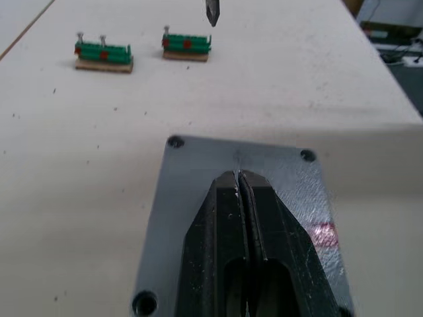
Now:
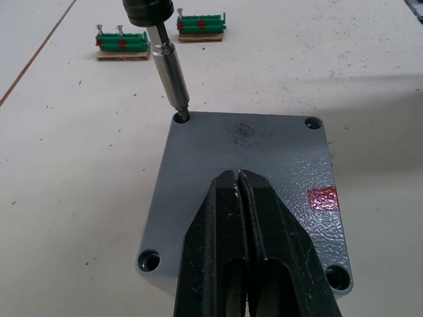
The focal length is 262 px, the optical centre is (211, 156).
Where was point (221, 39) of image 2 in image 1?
[205, 60]
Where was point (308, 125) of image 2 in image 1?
[303, 156]
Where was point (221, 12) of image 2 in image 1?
[208, 34]
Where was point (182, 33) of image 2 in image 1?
[167, 50]
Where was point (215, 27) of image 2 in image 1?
[201, 48]
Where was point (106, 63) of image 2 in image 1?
[84, 73]
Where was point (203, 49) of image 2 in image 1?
[188, 68]
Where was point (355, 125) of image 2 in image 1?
[334, 155]
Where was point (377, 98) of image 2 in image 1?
[352, 130]
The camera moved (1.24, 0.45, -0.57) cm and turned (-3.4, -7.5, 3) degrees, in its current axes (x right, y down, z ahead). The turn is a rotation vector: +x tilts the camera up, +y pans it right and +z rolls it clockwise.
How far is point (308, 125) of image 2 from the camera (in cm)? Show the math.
In image 1: (303, 156)
Lens distortion: small
Without the rotation = (303, 156) rotated by (3.4, 7.5, -3) degrees = (343, 134)
Parallax in x = 343 − 308 = 35 px
Pixels from centre = 343 − 211 = 132 px
Depth = (focal length × move right − pixels from centre × move ahead) ÷ parallax = (262 × 1.24 − 132 × (-0.57)) ÷ 35 = (324.88 − (-75.24)) ÷ 35 = 400.12 ÷ 35 = 11.4 cm
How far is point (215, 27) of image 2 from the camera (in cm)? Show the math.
In image 1: (201, 48)
Lens distortion: small
Without the rotation = (201, 48) rotated by (3.4, 7.5, -3) degrees = (229, 29)
Parallax in x = 229 − 215 = 14 px
Pixels from centre = 229 − 211 = 18 px
Depth = (focal length × move right − pixels from centre × move ahead) ÷ parallax = (262 × 1.24 − 18 × (-0.57)) ÷ 14 = (324.88 − (-10.26)) ÷ 14 = 335.14 ÷ 14 = 23.9 cm
